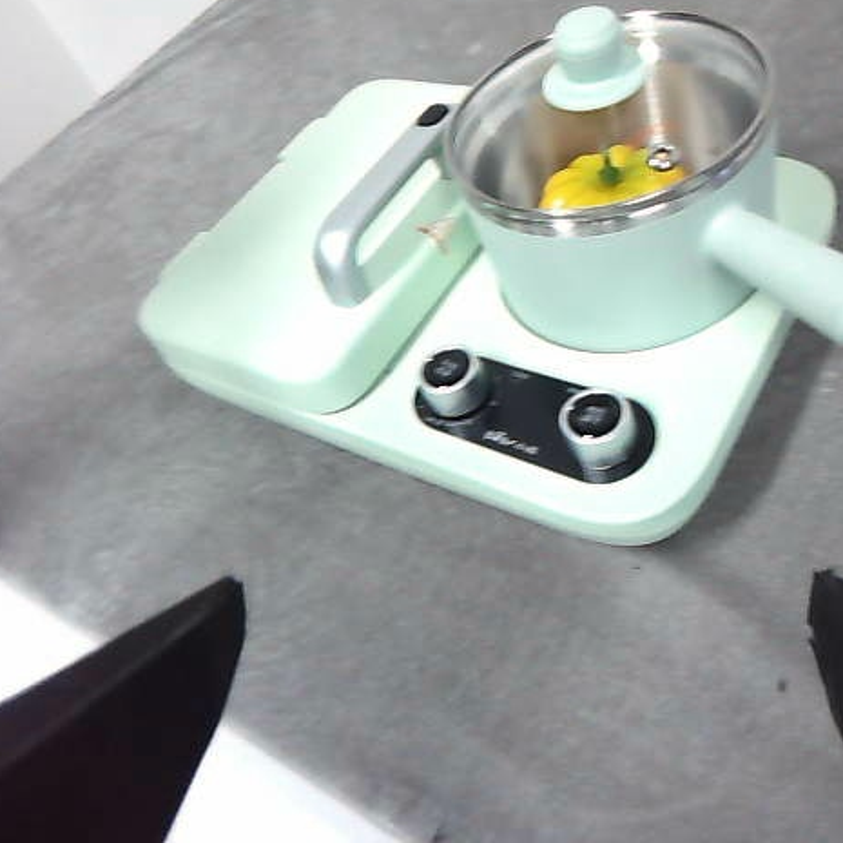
So is the long side handle at (341, 231) left of the fingers, or right of them? Reply in plain English. From what I can see, left.
So is the lid at (673, 86) left of the fingers, or right of them? Reply in plain English. From what I can see, right.
Robot, how far up or down in your own frame do you need to shift to line up with the lid at (673, 86)? No need to be exact. Reply in plain English. You need 7 centimeters up.
Would the gripper still be short of the lid at (673, 86) after advancing 50 centimeters in the direction it points? (yes/no) no
